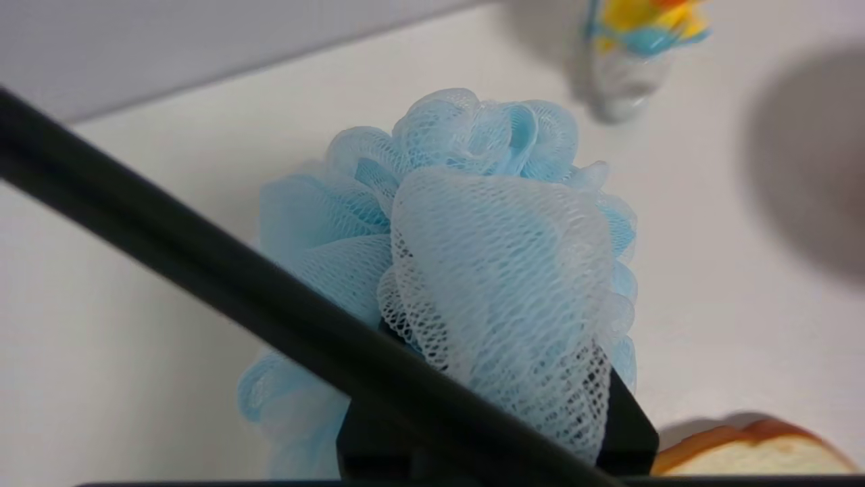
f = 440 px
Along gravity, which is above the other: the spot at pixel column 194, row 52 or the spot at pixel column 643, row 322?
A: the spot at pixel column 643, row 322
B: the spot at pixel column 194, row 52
B

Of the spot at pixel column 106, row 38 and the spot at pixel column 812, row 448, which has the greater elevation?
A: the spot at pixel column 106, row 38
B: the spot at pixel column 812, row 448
A

